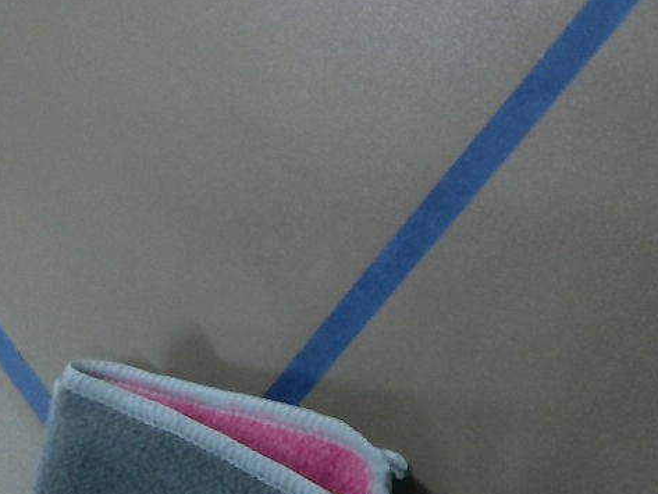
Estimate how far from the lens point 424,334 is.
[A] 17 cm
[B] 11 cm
[A] 17 cm
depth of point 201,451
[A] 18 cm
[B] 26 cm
[A] 18 cm
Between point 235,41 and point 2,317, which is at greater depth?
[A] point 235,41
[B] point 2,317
[B] point 2,317
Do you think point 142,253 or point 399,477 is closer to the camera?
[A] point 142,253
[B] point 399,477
[B] point 399,477
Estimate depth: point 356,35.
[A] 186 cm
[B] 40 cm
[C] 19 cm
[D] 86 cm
[C] 19 cm
